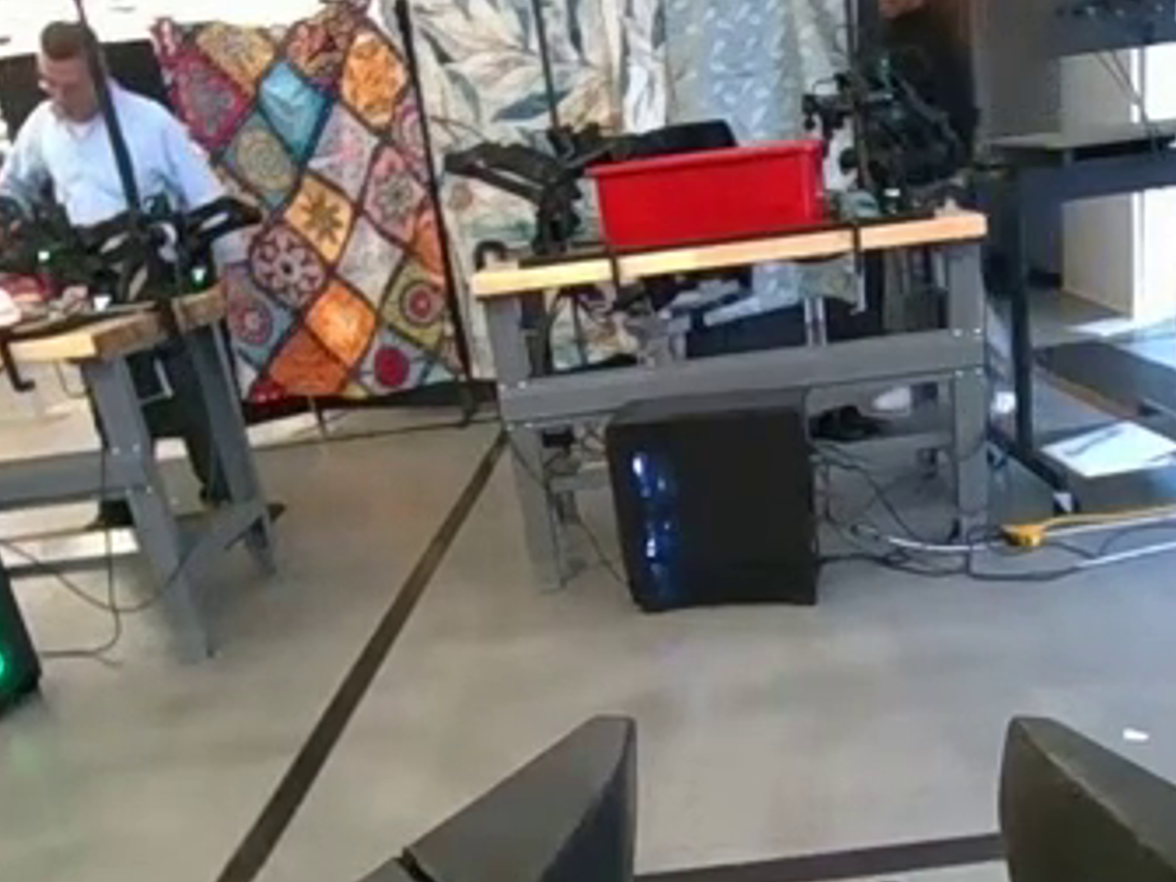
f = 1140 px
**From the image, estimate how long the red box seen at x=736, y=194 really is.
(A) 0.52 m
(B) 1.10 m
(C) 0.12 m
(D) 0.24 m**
A

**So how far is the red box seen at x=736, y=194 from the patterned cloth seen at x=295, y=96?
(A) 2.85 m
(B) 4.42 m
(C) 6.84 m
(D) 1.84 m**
A

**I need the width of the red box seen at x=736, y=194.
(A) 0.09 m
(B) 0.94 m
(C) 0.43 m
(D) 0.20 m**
D

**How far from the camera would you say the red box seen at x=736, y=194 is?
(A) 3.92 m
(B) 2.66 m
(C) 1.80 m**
B

